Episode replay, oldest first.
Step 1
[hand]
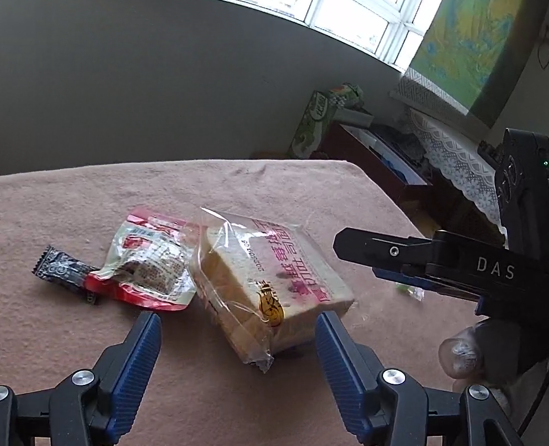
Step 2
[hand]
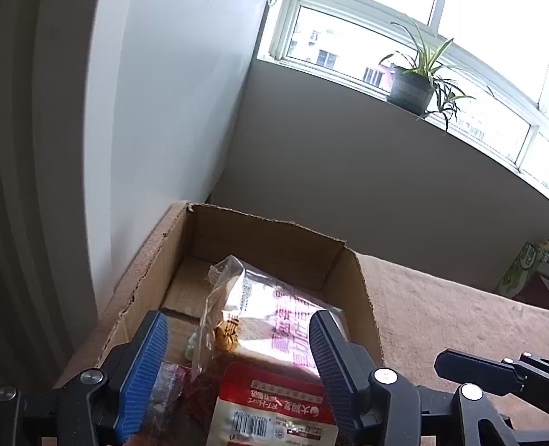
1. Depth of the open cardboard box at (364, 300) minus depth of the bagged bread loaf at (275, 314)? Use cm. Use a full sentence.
The open cardboard box at (364, 300) sits deeper in the scene than the bagged bread loaf at (275, 314), by 5.6 cm.
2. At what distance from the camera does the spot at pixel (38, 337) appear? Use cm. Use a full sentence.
Measured from the camera, the spot at pixel (38, 337) is 25.1 cm away.
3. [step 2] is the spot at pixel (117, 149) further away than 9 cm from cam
yes
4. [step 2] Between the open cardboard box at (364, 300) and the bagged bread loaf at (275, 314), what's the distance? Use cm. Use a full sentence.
The open cardboard box at (364, 300) and the bagged bread loaf at (275, 314) sit about 9.3 cm from each other.
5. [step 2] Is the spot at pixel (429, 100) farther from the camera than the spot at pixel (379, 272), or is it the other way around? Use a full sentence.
In terms of distance to the camera, between the spot at pixel (429, 100) and the spot at pixel (379, 272) the larger belongs to the spot at pixel (429, 100).
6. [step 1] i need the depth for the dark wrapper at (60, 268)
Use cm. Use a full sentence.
The z-distance from the camera to the dark wrapper at (60, 268) is 16.7 cm.
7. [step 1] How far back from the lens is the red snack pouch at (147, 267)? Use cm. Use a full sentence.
The distance from the camera to the red snack pouch at (147, 267) is 19.4 cm.
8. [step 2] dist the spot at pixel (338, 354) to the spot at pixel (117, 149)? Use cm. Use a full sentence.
In the real scene, the spot at pixel (338, 354) and the spot at pixel (117, 149) are separated by 18.9 cm, point to point.
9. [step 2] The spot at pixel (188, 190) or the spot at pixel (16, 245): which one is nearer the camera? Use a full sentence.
Comparing the spot at pixel (188, 190) and the spot at pixel (16, 245), the smaller distance from the camera belongs to the spot at pixel (16, 245).
